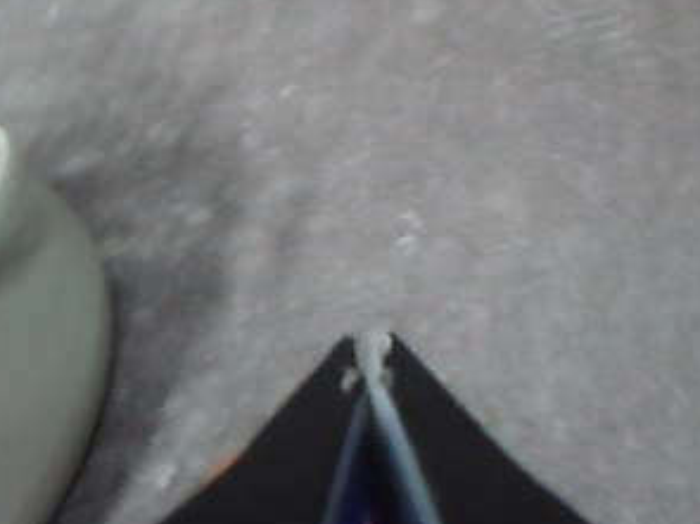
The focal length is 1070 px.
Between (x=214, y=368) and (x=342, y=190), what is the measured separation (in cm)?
8.8

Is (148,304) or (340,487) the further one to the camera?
(148,304)

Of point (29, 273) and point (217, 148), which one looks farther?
point (217, 148)

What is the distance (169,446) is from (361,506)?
0.30 m

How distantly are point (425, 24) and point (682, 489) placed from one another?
0.25 m

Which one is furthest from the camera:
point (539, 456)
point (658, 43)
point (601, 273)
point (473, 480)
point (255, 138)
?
point (255, 138)

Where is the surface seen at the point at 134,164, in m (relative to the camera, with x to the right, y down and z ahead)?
(-0.105, -0.047, 0.518)

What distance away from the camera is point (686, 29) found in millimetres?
398

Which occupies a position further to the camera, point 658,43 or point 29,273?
point 658,43

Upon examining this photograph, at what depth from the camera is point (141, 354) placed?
435 mm

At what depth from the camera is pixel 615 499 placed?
0.31 m

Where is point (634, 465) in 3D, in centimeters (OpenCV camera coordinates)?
(8.1, 5.8, 31.0)

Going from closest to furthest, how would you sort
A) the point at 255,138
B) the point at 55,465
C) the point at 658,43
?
the point at 55,465, the point at 658,43, the point at 255,138

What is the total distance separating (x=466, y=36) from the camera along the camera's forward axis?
1.502 feet

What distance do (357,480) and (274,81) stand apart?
0.41m

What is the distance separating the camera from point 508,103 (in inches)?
16.55

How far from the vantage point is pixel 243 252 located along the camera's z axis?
1.451 ft

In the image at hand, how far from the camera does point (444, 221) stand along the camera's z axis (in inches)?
15.72

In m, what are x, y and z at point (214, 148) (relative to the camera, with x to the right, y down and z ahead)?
(-0.063, -0.053, 0.496)

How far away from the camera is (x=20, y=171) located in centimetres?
33.3

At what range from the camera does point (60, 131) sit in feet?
1.86

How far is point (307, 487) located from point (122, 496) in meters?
0.32
